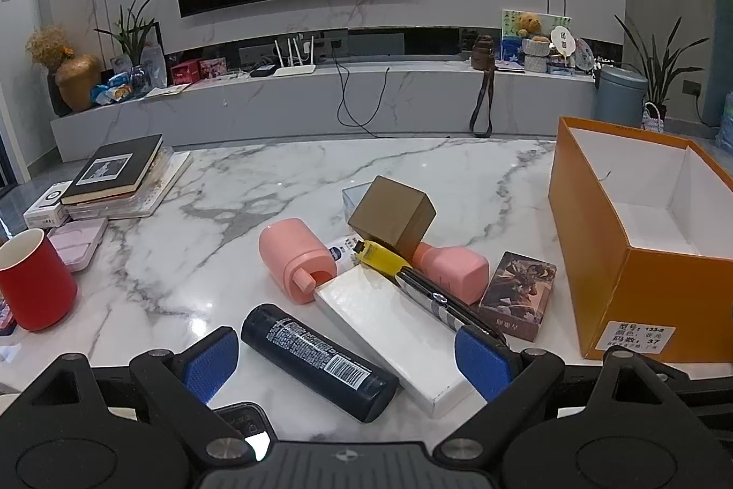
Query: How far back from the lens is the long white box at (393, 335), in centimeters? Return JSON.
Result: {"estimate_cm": 29.7}
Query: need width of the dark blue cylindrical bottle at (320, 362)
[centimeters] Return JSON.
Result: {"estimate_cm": 3.9}
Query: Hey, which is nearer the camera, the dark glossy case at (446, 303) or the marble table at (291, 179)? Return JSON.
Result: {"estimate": "dark glossy case"}
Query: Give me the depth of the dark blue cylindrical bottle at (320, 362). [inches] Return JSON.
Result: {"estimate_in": 11.0}
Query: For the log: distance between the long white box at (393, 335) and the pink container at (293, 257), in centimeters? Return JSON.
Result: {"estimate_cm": 11.4}
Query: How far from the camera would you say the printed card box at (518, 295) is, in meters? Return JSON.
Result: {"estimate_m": 0.326}
